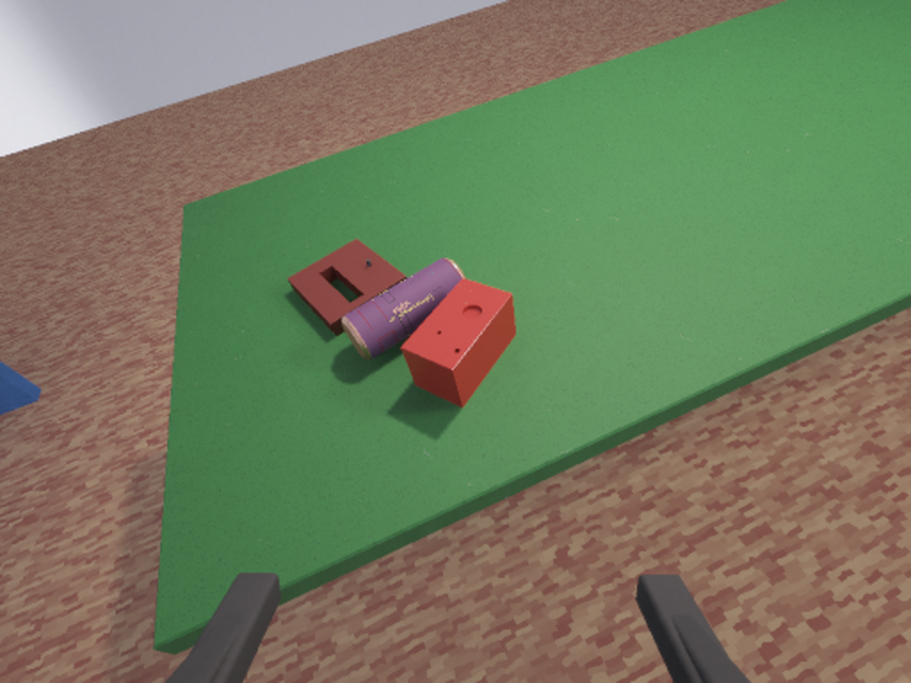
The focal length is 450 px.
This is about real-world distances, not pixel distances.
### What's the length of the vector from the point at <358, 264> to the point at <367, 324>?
5.7 in

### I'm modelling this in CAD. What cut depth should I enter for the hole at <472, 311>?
0.2 in

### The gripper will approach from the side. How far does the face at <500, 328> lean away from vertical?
0 degrees

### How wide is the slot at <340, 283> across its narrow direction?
0.8 in

